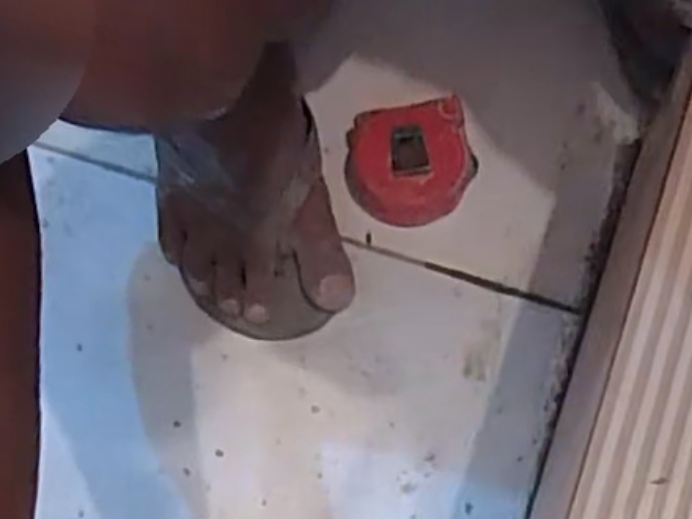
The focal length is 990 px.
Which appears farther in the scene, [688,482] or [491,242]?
[491,242]

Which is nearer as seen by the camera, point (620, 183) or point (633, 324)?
point (633, 324)

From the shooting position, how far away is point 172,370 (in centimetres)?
62.2

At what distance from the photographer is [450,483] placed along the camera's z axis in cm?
58.7

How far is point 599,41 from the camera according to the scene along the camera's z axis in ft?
2.24

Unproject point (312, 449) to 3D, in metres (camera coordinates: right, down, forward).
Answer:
(-0.020, 0.115, 0.597)

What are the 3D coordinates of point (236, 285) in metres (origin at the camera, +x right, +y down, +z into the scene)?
(-0.065, 0.017, 0.611)

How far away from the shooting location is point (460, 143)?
2.075 feet

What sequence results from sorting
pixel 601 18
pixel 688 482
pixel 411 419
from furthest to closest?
pixel 601 18
pixel 411 419
pixel 688 482

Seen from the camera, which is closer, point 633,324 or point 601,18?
point 633,324

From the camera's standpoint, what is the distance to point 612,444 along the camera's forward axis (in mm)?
396

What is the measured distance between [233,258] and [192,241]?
29 millimetres

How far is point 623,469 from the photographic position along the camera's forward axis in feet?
1.29

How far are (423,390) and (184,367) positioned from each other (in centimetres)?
14.9

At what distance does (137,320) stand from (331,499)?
0.548 feet

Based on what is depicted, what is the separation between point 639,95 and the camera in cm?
66.3

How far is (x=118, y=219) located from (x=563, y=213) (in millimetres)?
290

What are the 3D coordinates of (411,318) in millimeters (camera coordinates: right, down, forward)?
(42, 38, 628)

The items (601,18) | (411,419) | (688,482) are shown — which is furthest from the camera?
(601,18)

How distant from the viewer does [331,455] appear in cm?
59.4

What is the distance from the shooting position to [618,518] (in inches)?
15.19

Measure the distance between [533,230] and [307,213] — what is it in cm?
15.0

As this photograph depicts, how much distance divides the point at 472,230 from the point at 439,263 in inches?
1.23
